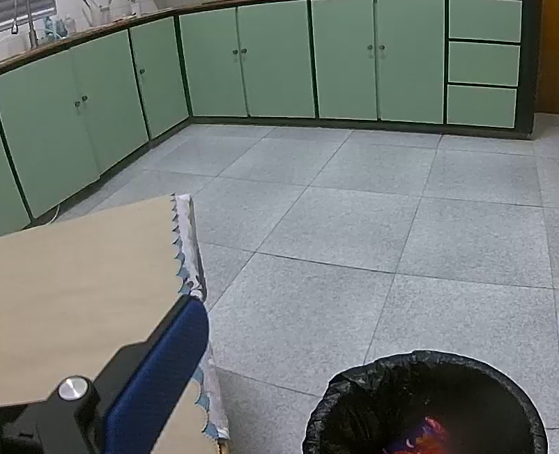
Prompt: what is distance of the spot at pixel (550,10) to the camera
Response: 6.1 feet

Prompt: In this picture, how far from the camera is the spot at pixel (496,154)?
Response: 5.9 feet

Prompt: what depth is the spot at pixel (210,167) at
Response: 7.1 feet

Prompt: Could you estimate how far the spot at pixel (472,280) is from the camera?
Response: 3.8 feet

